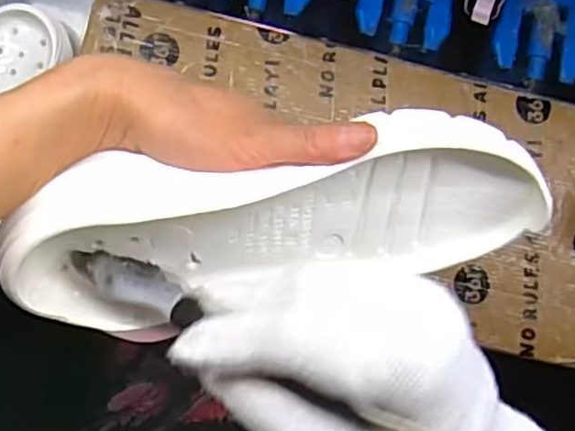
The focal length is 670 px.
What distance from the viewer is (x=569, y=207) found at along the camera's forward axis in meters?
0.593

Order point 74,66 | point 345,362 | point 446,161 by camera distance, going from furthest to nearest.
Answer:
point 446,161
point 74,66
point 345,362

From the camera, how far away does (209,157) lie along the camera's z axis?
11.32 inches

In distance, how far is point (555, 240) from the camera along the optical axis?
1.933 ft

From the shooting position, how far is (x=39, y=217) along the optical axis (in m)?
0.280

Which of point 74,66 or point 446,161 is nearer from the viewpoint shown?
point 74,66

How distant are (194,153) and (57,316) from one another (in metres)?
0.098

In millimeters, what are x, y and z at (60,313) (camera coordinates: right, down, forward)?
(-102, 43, 310)

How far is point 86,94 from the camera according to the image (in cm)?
26.8

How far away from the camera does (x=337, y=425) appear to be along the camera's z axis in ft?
0.815

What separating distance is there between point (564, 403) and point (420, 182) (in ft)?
1.479

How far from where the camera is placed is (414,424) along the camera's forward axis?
8.94 inches

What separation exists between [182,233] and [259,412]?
94 millimetres

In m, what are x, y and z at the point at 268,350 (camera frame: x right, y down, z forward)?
(-0.006, 0.047, 0.238)

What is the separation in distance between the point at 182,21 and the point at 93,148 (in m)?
0.313

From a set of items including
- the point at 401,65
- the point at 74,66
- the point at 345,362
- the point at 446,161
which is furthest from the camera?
the point at 401,65

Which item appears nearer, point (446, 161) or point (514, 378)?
point (446, 161)

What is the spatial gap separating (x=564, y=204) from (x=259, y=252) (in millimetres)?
370

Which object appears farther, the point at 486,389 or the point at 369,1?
the point at 369,1

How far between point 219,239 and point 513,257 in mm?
355

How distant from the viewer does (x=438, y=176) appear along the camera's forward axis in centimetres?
33.2

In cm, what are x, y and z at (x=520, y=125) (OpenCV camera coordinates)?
(20.9, -8.1, 58.7)

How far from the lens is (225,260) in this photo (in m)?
0.331
